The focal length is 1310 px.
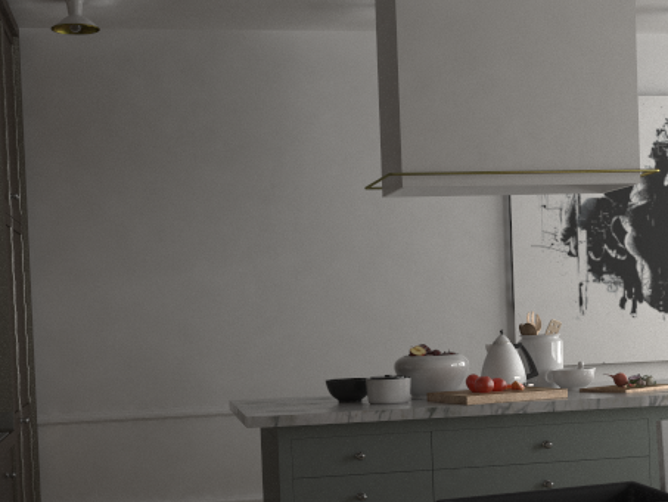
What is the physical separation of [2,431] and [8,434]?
0.51 ft

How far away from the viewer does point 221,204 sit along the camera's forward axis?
20.3ft

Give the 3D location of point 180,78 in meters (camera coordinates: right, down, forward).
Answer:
(-0.70, -0.79, 6.18)

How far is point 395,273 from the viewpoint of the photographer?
628 cm

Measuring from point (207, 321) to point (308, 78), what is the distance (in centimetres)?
124

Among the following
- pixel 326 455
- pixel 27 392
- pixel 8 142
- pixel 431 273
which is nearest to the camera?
pixel 326 455

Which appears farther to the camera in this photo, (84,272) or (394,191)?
(84,272)

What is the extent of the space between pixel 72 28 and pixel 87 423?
5.77ft

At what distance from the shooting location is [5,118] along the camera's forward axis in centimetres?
550

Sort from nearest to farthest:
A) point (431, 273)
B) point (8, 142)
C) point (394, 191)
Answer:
point (394, 191) < point (8, 142) < point (431, 273)

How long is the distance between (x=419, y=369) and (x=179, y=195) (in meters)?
1.97

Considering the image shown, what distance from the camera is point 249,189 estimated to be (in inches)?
244

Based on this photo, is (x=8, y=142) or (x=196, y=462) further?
(x=196, y=462)

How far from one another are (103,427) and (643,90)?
3.09 m

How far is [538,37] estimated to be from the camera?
15.7 ft

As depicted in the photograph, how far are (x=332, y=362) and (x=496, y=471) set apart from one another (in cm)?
191

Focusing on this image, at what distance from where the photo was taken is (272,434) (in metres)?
4.51

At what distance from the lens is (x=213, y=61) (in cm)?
621

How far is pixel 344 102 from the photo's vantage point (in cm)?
629

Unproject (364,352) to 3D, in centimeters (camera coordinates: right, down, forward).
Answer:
(15, 48, 624)

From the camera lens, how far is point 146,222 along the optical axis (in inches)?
241

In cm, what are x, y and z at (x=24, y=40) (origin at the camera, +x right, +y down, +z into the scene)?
(-138, -94, 609)

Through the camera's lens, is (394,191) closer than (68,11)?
Yes
